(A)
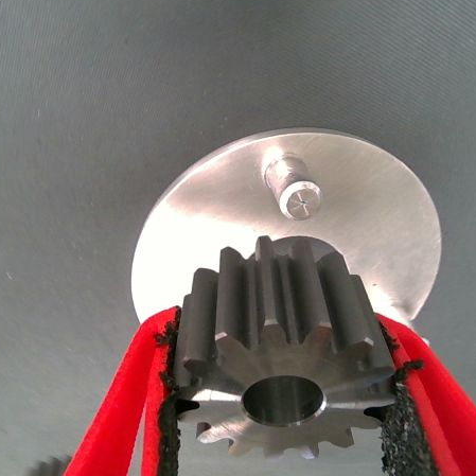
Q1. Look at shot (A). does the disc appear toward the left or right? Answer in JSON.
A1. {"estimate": "right"}

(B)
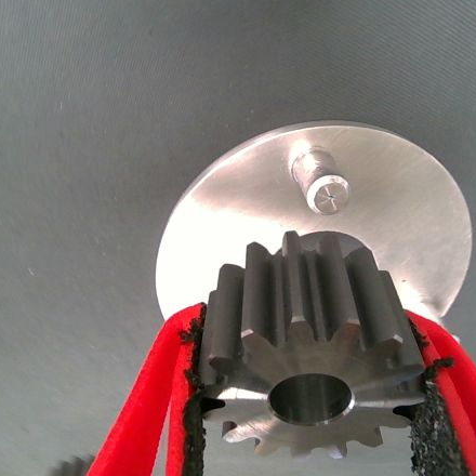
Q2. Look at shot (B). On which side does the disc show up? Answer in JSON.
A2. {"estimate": "right"}

